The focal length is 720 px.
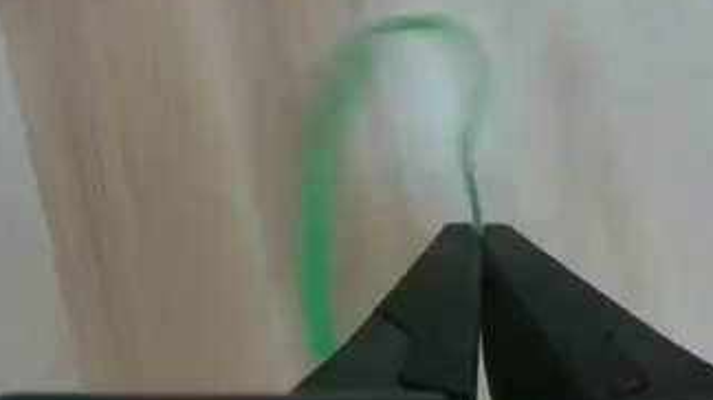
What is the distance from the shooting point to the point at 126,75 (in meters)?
0.148

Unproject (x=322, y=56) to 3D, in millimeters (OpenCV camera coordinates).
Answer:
(-7, -31, 151)

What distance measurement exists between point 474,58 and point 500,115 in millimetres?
14

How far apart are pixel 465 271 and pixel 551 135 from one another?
0.081 metres

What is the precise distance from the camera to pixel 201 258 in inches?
6.06

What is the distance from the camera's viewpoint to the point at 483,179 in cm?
15.5

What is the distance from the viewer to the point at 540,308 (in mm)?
76

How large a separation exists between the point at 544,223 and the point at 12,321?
0.114 m

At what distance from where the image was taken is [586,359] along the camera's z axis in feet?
0.214

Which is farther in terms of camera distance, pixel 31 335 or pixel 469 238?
pixel 31 335

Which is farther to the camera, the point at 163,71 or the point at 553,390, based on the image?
the point at 163,71

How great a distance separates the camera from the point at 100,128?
14.9cm

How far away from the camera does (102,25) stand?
0.146m

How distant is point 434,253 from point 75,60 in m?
0.092

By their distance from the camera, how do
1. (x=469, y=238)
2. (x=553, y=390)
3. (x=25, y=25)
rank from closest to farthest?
1. (x=553, y=390)
2. (x=469, y=238)
3. (x=25, y=25)

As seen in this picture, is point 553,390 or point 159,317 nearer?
point 553,390

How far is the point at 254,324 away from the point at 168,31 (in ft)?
0.209

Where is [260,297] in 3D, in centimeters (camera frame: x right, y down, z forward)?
(-2.0, 2.0, 15.6)

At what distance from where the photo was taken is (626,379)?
0.201 ft

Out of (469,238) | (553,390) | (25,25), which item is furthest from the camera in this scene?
(25,25)

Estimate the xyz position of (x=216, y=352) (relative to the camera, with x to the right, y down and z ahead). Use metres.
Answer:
(-0.029, 0.032, 0.156)

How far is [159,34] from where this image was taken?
0.484ft

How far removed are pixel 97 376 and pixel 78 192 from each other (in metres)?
0.038
